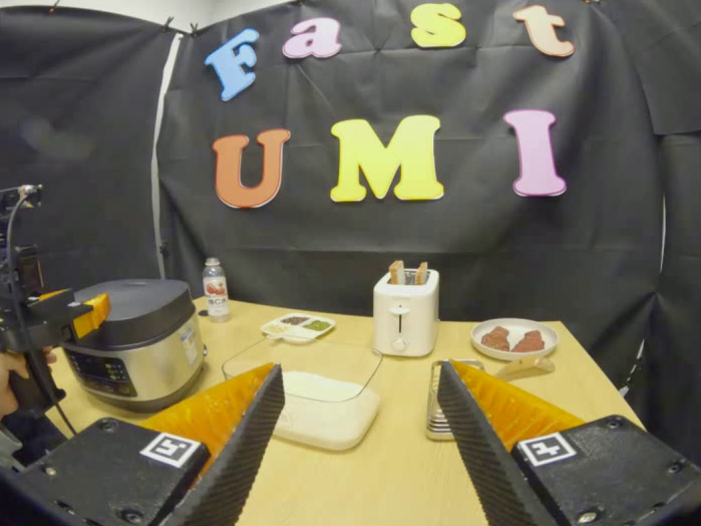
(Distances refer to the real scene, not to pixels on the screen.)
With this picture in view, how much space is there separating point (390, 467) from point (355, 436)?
70 mm

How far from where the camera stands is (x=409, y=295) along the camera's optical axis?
0.631 m

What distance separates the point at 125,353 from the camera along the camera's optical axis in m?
0.364

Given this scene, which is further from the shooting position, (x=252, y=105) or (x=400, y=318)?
(x=252, y=105)

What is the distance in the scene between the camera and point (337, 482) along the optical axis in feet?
0.984

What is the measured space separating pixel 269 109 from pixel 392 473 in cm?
122.2

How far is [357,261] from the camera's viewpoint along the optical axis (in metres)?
1.012

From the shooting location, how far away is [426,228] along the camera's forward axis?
0.938 metres

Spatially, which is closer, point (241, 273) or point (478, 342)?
point (478, 342)

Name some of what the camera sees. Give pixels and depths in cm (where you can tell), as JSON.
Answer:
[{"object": "chopstick holder", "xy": [436, 423], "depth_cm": 37.5}, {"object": "table", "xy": [374, 498]}]

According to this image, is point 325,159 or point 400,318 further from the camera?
point 325,159

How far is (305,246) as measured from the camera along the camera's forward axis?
3.448 feet

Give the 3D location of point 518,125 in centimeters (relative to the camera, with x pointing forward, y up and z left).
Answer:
(79.4, 46.1, -51.1)

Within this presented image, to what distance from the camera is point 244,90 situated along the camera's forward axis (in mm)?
1050

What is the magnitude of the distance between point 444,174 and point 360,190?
0.883 ft

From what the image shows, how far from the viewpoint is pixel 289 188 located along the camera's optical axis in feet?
3.410

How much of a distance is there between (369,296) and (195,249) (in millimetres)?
727

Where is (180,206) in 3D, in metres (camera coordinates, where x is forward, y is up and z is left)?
(1.146, 0.247, 0.687)
